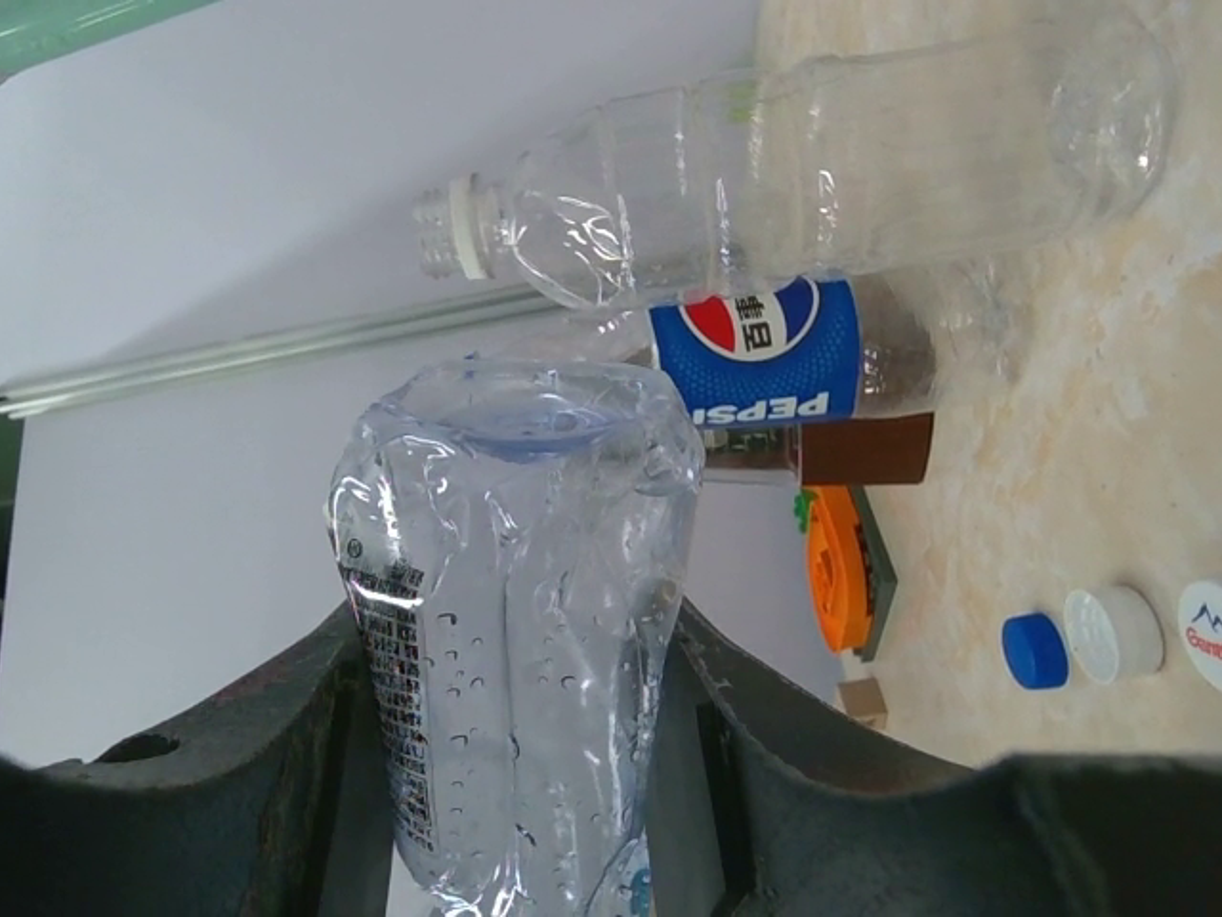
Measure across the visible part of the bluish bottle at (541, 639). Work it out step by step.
True span ≈ 3.9 cm
Opposite edges: (361, 633), (668, 644)
Apparent span = √((668 − 361)² + (644 − 633)²) = 307 px
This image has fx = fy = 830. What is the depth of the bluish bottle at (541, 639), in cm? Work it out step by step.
Depth = focal length × true span ÷ apparent span = 830 × 3.9 ÷ 307 = 10.5 cm
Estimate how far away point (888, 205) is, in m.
0.228
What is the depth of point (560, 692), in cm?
10.2
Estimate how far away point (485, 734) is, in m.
0.103
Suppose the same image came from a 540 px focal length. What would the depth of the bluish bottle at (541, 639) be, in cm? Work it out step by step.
Depth = focal length × true span ÷ apparent span = 540 × 3.9 ÷ 307 = 6.9 cm
